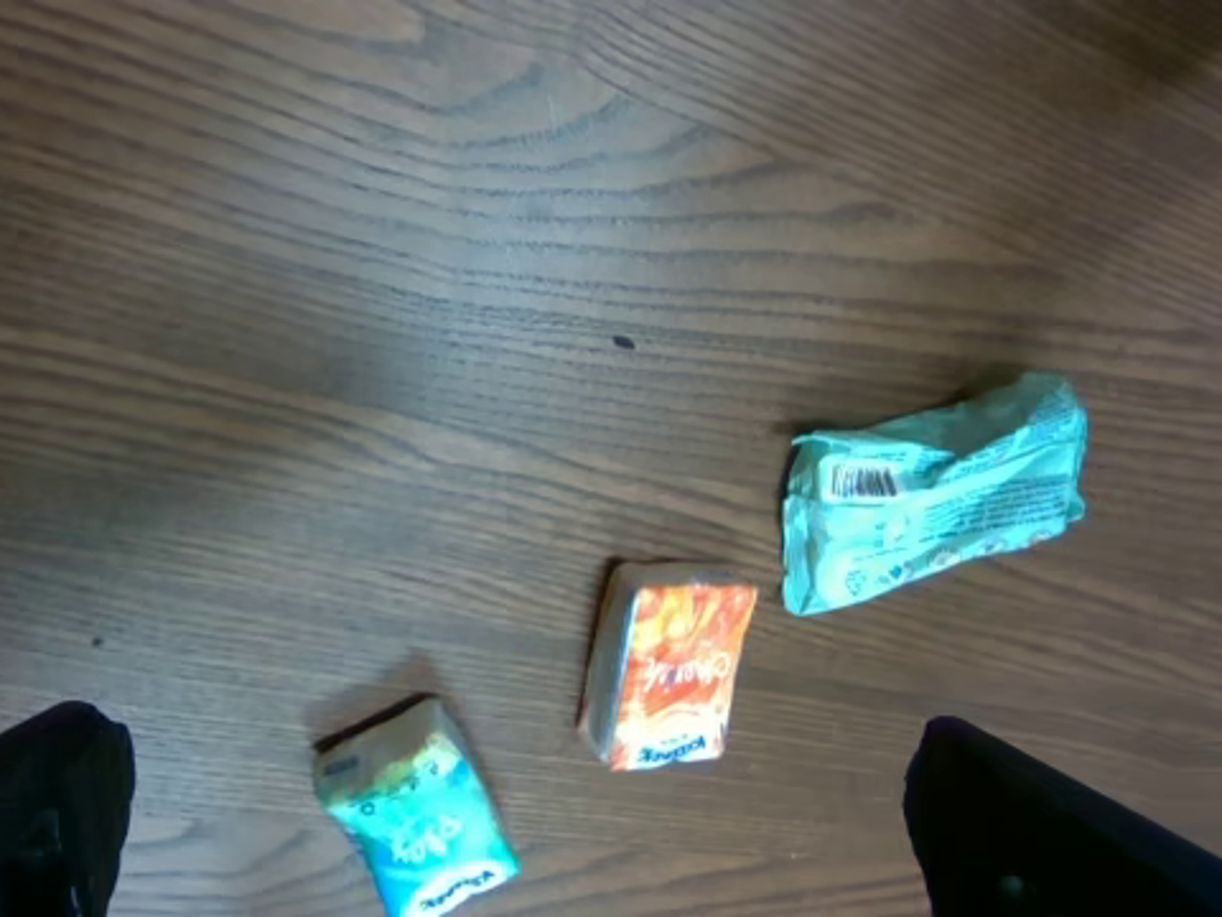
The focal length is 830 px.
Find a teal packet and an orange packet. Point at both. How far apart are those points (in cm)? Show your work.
Teal packet: at (927, 492), depth ≈ 31.0 cm
Orange packet: at (678, 607), depth ≈ 29.7 cm
Offset across the image ≈ 10.5 cm
Depth offset = 31.0 - 29.7 = 1.3 cm
Straight-line distance = √(offset across the image² + depth offset²) = √(10.5² + 1.3²) = 10.6 cm
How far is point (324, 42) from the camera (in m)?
0.24
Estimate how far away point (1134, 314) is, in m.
0.35
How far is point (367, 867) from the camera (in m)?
0.29
